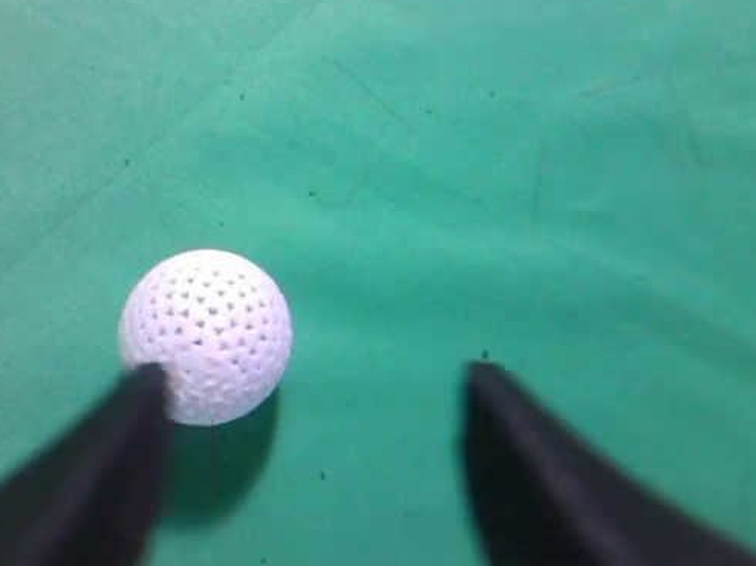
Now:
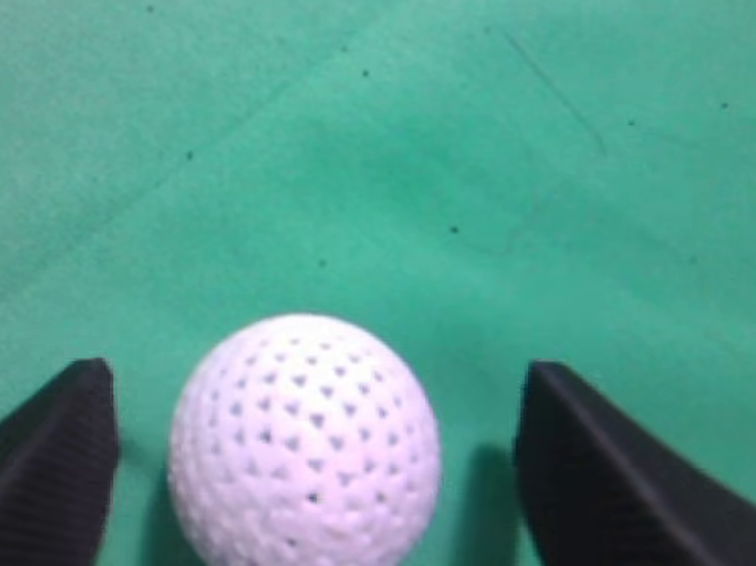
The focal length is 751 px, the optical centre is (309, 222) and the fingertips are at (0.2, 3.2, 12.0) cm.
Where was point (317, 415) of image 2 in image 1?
[200, 297]
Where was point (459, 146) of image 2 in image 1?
[310, 138]
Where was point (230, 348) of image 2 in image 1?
[153, 271]
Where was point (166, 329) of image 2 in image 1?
[120, 277]
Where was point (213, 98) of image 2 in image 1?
[139, 123]
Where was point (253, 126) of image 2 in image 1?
[167, 139]
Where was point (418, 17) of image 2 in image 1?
[275, 56]
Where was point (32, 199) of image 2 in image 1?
[24, 201]
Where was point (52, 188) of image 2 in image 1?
[36, 193]
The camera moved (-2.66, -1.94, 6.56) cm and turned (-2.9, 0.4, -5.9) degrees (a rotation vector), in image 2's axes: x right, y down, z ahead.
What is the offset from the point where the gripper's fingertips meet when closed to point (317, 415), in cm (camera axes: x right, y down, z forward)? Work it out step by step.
Same point in image 1: (200, 297)
Lens distortion: small
With the camera's turn undone = (200, 297) rotated by (2.9, -0.4, 5.9) degrees = (190, 247)
Disparity in y = 247 − 415 = -168 px
Pixels from centre = 247 − 222 = 25 px
Depth = (focal length × move down − pixels from centre × move ahead) ÷ disparity = (751 × (-1.94) − 25 × 6.56) ÷ (-168) = (-1456.94 − 164) ÷ (-168) = -1620.94 ÷ (-168) = 9.6 cm
Right of the camera = (x − centre x) × depth ÷ focal length = (317 − 309) × 9.6 ÷ 751 = 0.1 cm
Down from the camera = (y − centre y) × depth ÷ focal length = (415 − 222) × 9.6 ÷ 751 = 2.5 cm
Offset = (right, down, depth) − fingertips = (0.1, 2.5, 9.6) − (0.2, 3.2, 12.0) = (-0.1, -0.7, -2.4) cm
Between the fingers? maybe
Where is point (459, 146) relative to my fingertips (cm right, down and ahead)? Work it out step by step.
Same point in image 1: (310, 138)
Lens distortion: small
With the camera's turn undone = (310, 138) rotated by (2.9, -0.4, 5.9) degrees = (315, 100)
Disparity in x = 315 − 459 = -144 px
Pixels from centre = 315 − 309 = 6 px
Depth = (focal length × move right − pixels from centre × move ahead) ÷ disparity = (751 × (-2.66) − 6 × 6.56) ÷ (-144) = (-1997.66 − 39.36) ÷ (-144) = -2037.02 ÷ (-144) = 14.1 cm
Right of the camera = (x − centre x) × depth ÷ focal length = (459 − 309) × 14.1 ÷ 751 = 2.8 cm
Down from the camera = (y − centre y) × depth ÷ focal length = (146 − 222) × 14.1 ÷ 751 = -1.4 cm
Offset = (right, down, depth) − fingertips = (2.8, -1.4, 14.1) − (0.2, 3.2, 12.0) = (2.6, -4.6, 2.1) cm
Between the fingers? no
